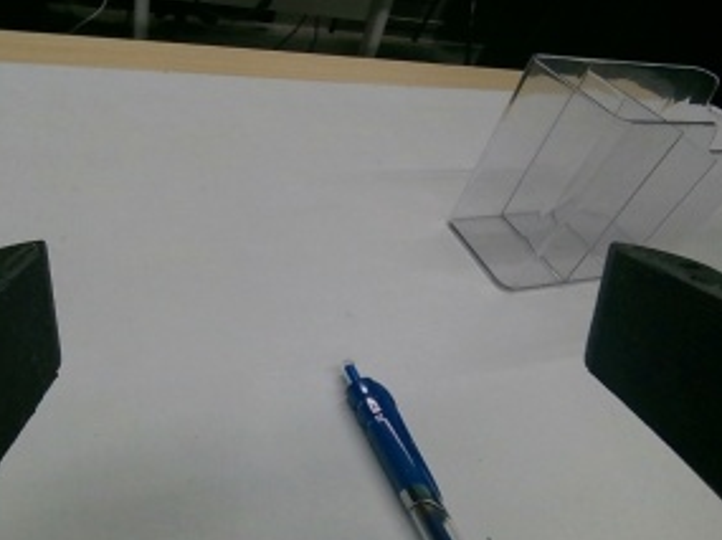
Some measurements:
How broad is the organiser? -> About 164 mm.
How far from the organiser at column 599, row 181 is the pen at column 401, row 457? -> About 152 mm.
